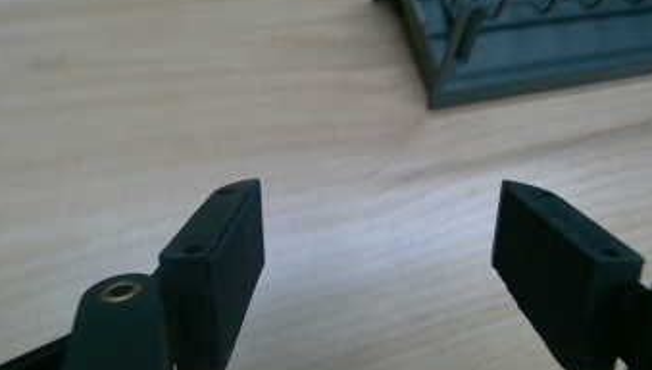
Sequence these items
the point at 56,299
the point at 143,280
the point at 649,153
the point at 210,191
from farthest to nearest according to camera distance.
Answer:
1. the point at 649,153
2. the point at 210,191
3. the point at 56,299
4. the point at 143,280

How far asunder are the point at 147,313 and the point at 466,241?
141mm

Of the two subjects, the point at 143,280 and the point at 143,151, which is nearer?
the point at 143,280

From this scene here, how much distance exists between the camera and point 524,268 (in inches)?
3.52

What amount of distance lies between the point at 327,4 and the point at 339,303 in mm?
178

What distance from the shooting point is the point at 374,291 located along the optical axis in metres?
0.160

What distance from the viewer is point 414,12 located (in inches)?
8.38

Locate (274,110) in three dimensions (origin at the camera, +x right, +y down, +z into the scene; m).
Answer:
(-0.025, -0.036, 0.202)

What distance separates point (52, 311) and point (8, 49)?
0.464 feet

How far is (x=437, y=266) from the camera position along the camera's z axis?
167mm

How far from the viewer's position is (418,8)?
210mm

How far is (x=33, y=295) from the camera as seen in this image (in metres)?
0.149

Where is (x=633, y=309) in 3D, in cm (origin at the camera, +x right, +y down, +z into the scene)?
(5.2, 2.1, 6.8)

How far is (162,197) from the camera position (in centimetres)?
17.3

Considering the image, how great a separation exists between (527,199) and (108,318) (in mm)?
83

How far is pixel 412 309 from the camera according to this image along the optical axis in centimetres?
15.7

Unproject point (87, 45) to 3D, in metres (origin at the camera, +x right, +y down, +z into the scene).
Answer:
(-0.122, -0.071, 0.215)

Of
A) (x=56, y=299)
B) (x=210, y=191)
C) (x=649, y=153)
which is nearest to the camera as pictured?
(x=56, y=299)

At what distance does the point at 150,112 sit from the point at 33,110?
0.051 meters

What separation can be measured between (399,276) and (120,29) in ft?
0.626

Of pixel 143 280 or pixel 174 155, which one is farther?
pixel 174 155

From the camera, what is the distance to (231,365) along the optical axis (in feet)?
0.469

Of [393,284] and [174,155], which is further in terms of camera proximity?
[174,155]
